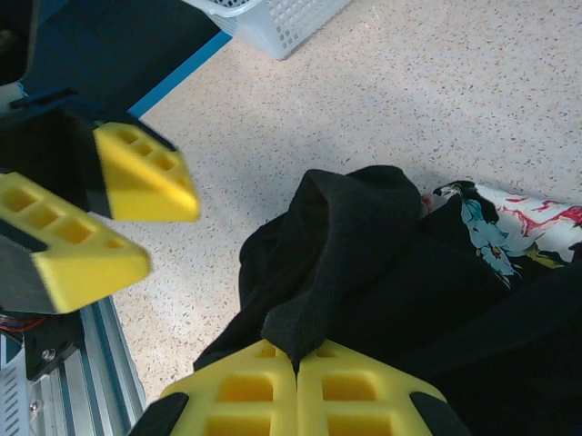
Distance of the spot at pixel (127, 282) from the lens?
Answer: Somewhere near 146 mm.
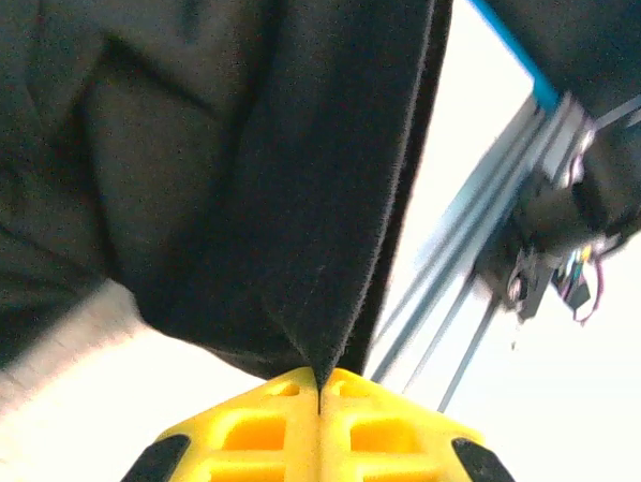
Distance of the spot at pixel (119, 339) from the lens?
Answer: Somewhere near 200 mm.
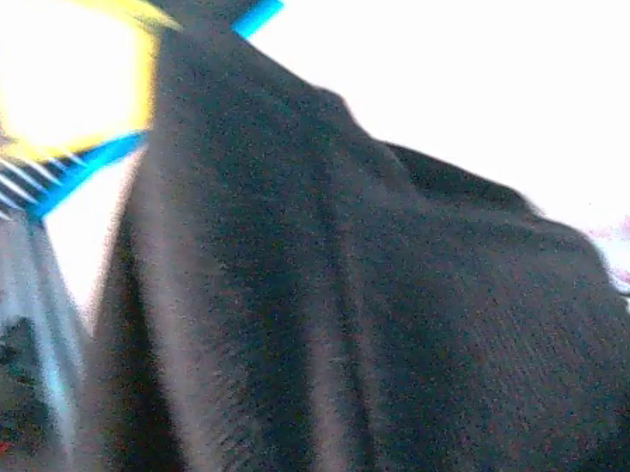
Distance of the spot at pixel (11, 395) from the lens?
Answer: Somewhere near 416 mm.
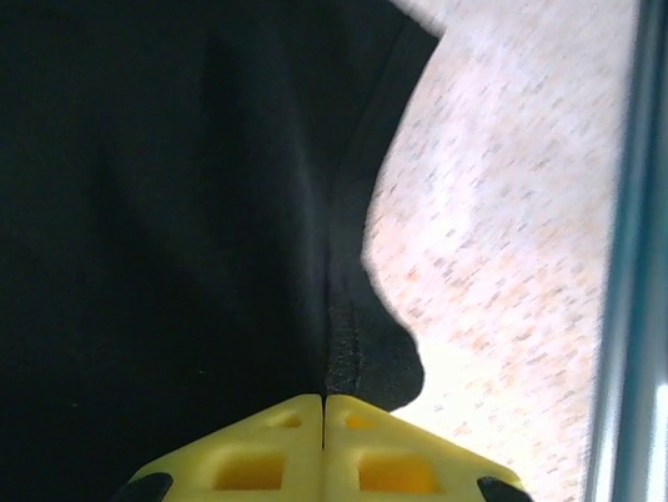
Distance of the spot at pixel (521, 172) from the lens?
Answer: Somewhere near 267 mm.
